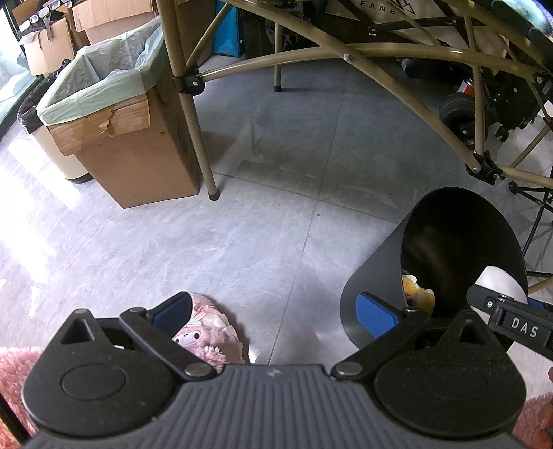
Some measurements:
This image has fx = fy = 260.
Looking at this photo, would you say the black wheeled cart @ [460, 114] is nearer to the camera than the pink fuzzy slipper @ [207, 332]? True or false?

False

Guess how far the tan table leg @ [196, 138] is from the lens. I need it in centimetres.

39.3 cm

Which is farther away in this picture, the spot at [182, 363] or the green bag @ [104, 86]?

The green bag @ [104, 86]

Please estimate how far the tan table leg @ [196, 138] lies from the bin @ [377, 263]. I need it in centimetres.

33.4 cm

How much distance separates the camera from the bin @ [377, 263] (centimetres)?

30.0 cm

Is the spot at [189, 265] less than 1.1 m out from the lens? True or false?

True

